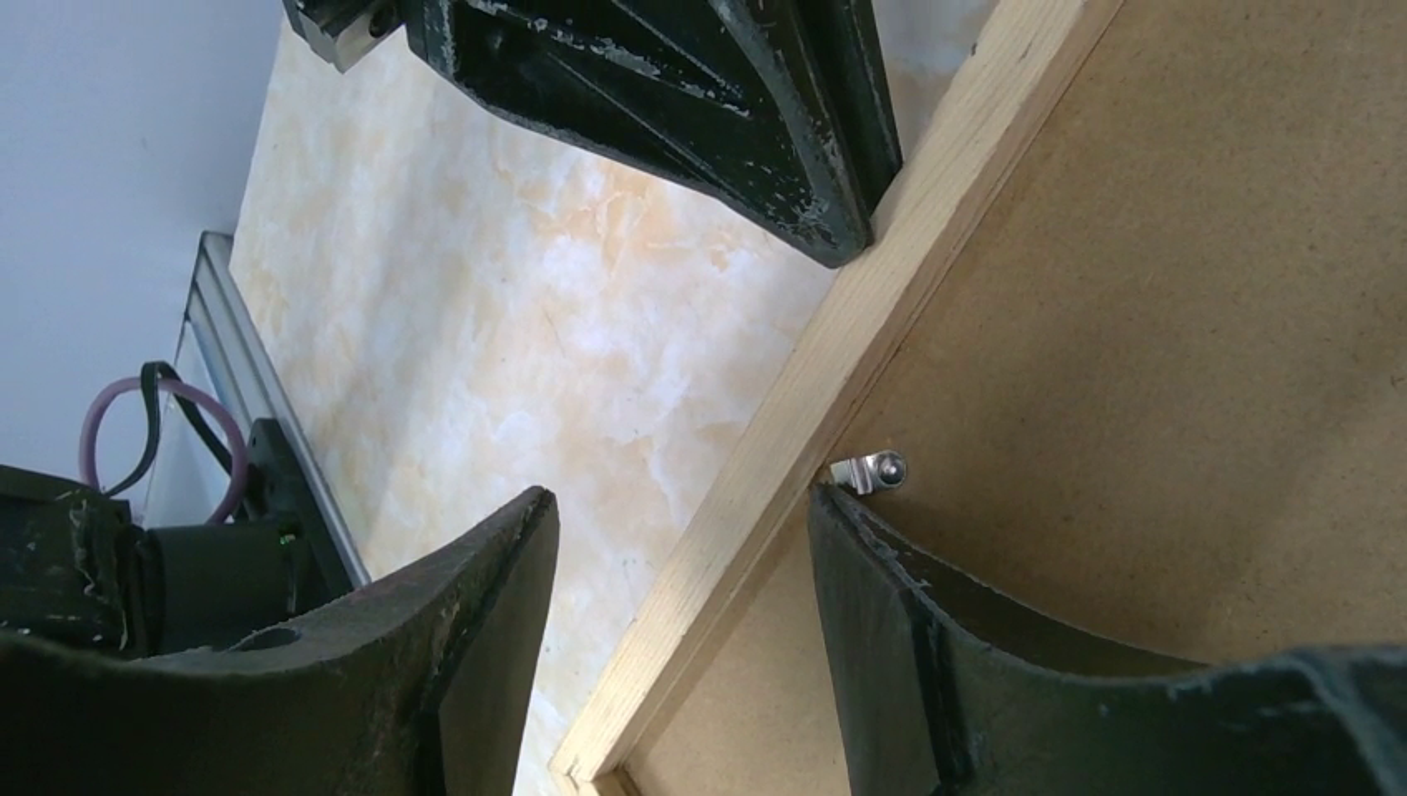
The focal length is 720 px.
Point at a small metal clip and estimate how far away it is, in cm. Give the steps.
Position in the image: (875, 473)
Opposite edges: (832, 482), (905, 466)
Size in pixels = sqrt((905 - 832)^2 + (482 - 466)^2) = 75 px
Physical size: about 1.5 cm
Distance = focal length * physical size / size in pixels = 720 * 1.5 / 75 = 14.4 cm
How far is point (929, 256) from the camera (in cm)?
12.9
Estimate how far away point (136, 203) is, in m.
0.49
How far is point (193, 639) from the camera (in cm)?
31.0
